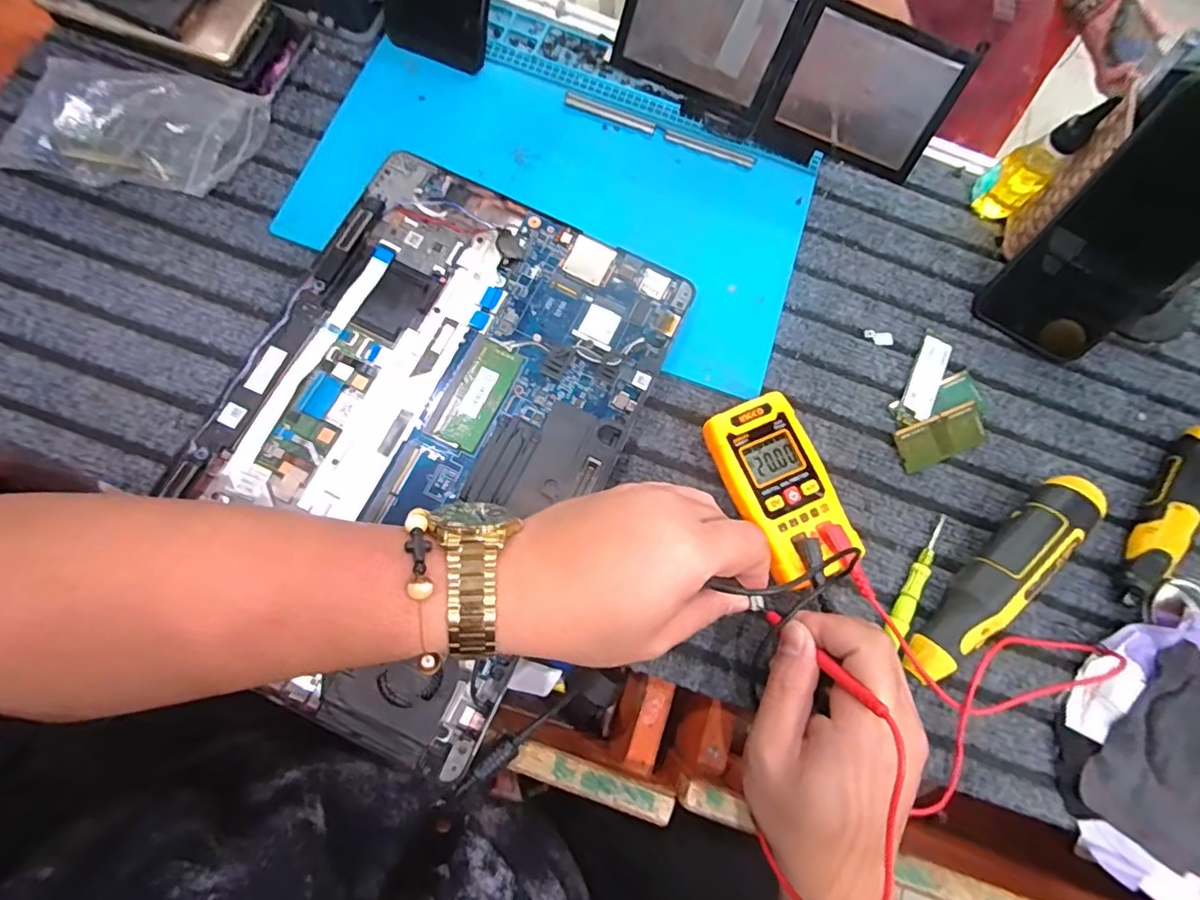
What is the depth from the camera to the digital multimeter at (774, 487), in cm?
35.6
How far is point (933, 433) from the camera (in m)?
0.384
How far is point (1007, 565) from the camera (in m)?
0.331
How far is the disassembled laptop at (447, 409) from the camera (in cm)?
34.9
